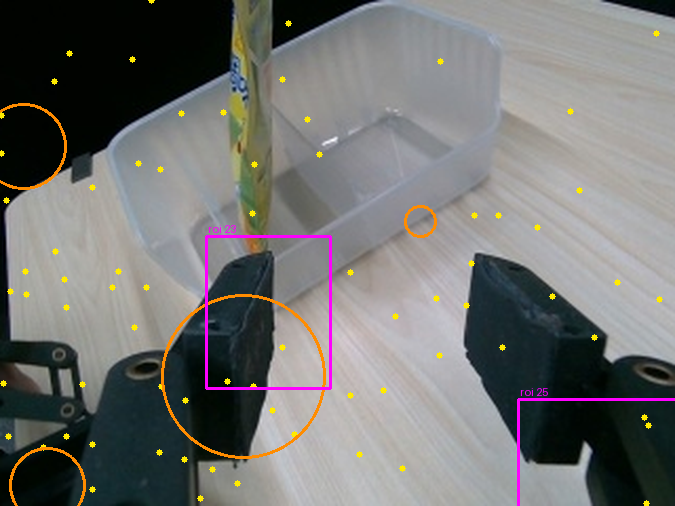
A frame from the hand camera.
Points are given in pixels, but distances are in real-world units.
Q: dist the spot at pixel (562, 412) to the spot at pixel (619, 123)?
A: 13.1 inches
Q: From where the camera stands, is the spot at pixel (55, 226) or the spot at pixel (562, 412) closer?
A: The spot at pixel (562, 412)
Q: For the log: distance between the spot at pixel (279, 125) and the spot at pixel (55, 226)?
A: 9.3 inches
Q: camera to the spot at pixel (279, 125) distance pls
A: 14.3 inches
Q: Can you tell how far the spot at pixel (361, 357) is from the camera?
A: 10.4 inches
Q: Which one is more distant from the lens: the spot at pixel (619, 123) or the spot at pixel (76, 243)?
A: The spot at pixel (76, 243)
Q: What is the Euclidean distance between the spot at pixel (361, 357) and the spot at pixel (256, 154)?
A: 5.0 inches
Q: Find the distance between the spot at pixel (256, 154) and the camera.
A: 8.9 inches
